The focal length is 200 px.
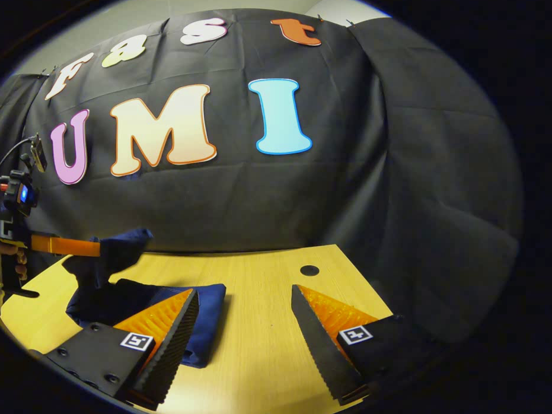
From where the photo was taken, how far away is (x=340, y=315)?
96 millimetres

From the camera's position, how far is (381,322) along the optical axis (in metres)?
0.073

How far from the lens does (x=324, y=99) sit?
0.533m

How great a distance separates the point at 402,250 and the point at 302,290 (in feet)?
2.369

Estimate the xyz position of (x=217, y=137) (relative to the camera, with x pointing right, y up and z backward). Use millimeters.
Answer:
(-166, 237, -514)

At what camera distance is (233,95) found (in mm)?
495

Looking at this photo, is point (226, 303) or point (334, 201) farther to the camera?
point (334, 201)

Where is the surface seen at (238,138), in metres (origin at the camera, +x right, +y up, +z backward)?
(-0.106, 0.233, -0.524)

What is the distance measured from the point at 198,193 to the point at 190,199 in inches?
1.41

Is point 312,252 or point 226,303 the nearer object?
point 226,303

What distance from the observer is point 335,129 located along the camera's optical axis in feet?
1.836

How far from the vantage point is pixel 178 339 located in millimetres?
72

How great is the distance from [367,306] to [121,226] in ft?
2.730

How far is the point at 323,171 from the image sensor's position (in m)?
0.588

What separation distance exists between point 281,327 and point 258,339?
56 millimetres

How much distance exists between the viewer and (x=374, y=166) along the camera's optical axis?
2.117 ft

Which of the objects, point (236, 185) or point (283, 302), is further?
point (236, 185)

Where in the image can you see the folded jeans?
(146,297)
